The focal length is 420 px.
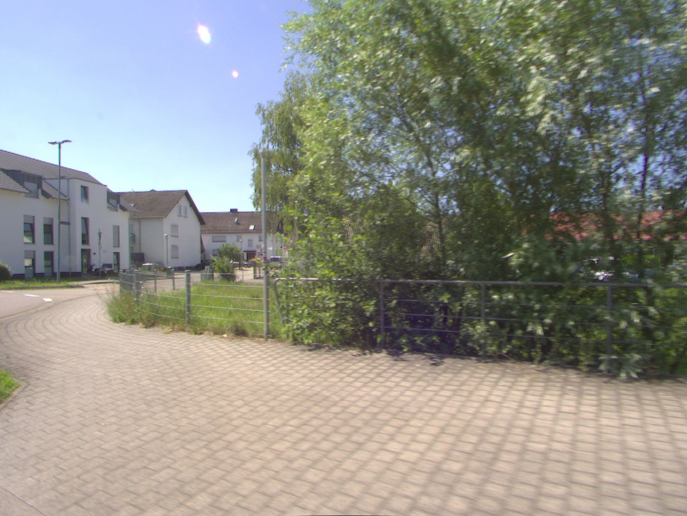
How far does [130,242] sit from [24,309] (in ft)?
125

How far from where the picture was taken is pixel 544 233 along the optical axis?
577cm

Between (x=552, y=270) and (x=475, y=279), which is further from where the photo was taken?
(x=475, y=279)

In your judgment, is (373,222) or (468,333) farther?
(373,222)

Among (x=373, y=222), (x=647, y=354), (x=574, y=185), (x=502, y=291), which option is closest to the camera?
(x=647, y=354)

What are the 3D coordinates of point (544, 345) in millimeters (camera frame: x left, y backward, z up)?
(-2745, -5726, -1150)

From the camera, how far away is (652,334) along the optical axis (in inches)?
206

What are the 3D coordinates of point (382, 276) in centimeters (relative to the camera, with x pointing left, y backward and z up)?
(-61, -659, -28)

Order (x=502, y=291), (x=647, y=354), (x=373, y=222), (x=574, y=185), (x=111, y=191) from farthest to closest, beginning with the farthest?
(x=111, y=191)
(x=373, y=222)
(x=502, y=291)
(x=574, y=185)
(x=647, y=354)

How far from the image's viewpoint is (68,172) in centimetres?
4485

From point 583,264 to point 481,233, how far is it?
1.56 metres

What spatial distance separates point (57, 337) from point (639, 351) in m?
9.29

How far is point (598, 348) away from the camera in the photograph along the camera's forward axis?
538 cm

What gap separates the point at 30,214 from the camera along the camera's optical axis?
35.1 metres

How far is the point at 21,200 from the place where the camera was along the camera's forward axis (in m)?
34.2

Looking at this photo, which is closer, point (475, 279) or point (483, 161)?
point (483, 161)

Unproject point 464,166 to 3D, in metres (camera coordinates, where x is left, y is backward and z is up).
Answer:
(-1.67, -5.80, 1.20)

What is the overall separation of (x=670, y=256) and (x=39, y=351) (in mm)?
9239

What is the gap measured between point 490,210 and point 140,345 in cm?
597

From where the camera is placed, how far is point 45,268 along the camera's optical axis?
36.4 meters

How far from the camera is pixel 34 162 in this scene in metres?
40.7

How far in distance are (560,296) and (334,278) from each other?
10.2 ft

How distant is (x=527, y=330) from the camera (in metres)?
5.69
